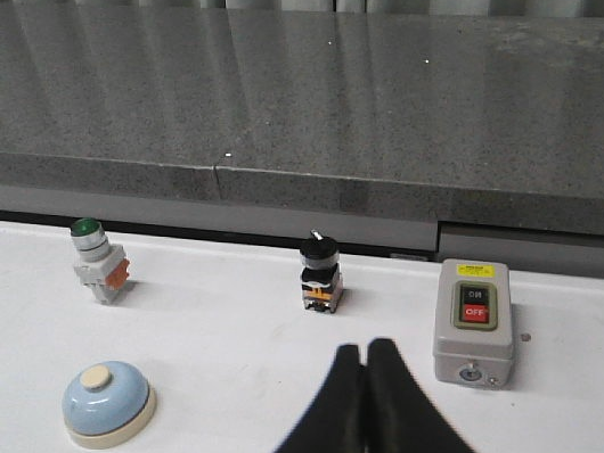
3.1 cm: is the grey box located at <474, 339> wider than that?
yes
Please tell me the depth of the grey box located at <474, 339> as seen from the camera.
~40.4 cm
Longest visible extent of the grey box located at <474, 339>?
~10.3 cm
